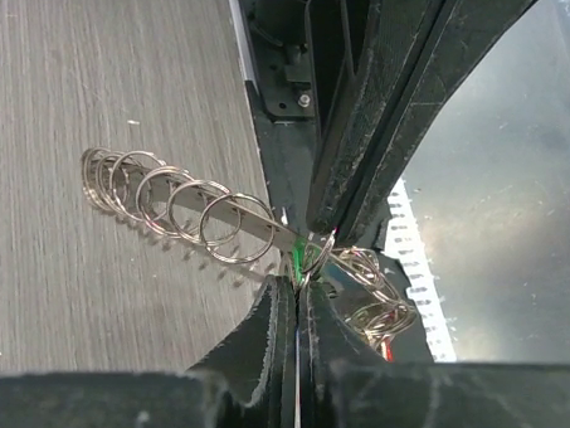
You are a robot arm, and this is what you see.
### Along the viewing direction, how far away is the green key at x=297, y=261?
0.146 m

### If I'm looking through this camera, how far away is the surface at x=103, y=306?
0.324 m

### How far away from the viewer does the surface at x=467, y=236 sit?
0.440 m

